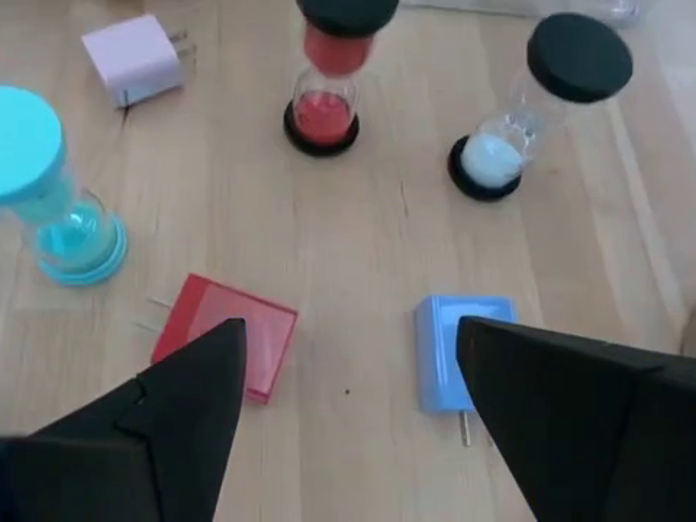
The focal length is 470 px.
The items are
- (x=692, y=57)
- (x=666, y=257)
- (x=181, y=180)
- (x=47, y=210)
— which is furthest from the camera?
(x=692, y=57)

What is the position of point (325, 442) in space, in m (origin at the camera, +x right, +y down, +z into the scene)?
(-0.011, 0.088, 0.228)

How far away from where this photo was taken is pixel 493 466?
0.24m

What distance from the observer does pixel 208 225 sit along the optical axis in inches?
10.05

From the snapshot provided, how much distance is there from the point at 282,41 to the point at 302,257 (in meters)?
0.16

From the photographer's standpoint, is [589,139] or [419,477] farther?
[589,139]

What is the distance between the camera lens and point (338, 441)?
22.9 centimetres

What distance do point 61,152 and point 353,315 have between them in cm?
15.6

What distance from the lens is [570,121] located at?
1.103ft

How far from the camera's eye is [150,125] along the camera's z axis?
0.887 ft

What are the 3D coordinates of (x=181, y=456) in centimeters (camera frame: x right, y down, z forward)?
(-2.4, 2.8, 6.6)

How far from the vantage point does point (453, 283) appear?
27.2 cm

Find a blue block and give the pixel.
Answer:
(448, 355)

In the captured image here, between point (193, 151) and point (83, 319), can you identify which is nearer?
point (83, 319)

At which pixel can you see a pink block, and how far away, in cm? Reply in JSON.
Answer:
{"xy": [139, 58], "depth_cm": 25.5}

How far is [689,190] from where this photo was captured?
333mm

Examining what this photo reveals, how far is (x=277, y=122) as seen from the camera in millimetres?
288

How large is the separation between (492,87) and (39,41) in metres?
0.30

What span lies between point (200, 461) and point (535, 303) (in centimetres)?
24.3
